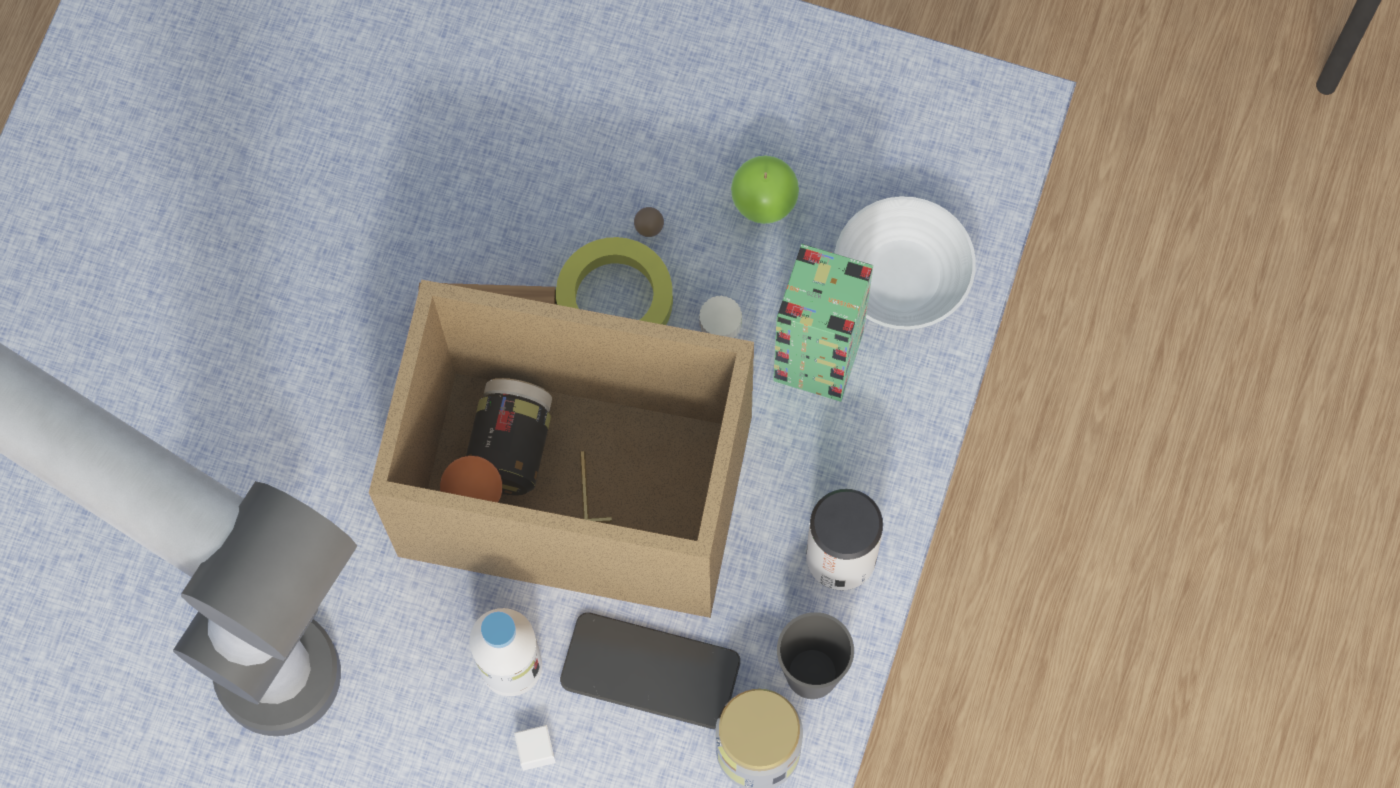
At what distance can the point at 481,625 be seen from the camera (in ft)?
7.755

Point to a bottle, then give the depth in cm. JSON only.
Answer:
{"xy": [506, 651], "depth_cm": 238.0}

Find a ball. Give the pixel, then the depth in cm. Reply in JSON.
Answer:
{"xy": [648, 222], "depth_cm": 261.1}

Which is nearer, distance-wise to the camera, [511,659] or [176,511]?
[176,511]

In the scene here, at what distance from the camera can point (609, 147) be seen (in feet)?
8.748

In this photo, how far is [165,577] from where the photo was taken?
2.535m

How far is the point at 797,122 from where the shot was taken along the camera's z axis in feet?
8.770

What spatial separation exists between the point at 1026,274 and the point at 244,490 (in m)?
1.382

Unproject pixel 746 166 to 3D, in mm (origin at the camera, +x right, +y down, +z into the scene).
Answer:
(45, -219, 2602)

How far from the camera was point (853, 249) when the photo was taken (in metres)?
2.612

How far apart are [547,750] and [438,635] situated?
0.158 m

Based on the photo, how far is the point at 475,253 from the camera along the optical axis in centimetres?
263.3

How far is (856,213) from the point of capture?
2.601m

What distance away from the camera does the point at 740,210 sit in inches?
102.74

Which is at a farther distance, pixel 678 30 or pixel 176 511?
pixel 678 30

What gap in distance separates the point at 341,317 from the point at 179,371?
0.163 m

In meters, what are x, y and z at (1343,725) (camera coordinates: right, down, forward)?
(0.813, 0.419, 3.414)

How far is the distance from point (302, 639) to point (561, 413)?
327 millimetres

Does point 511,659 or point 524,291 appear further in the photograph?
point 524,291
